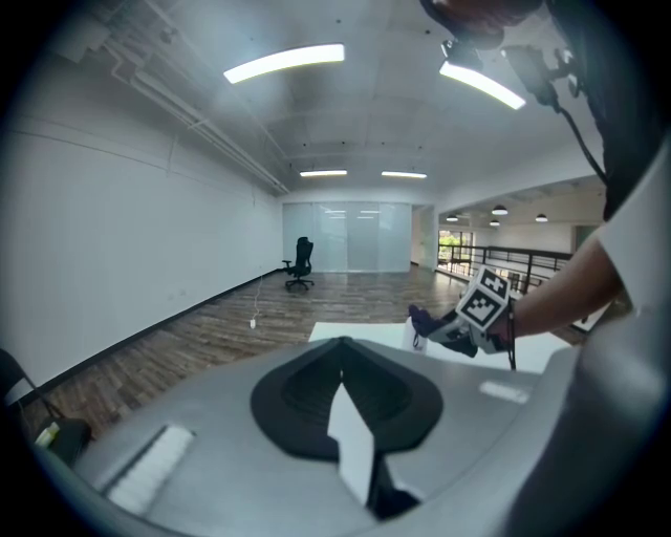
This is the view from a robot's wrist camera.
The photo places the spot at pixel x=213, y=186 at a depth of 2.1m.
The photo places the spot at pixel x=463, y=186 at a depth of 3.2m.
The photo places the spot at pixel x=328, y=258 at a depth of 4.7m.
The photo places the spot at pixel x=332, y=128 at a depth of 2.7m.
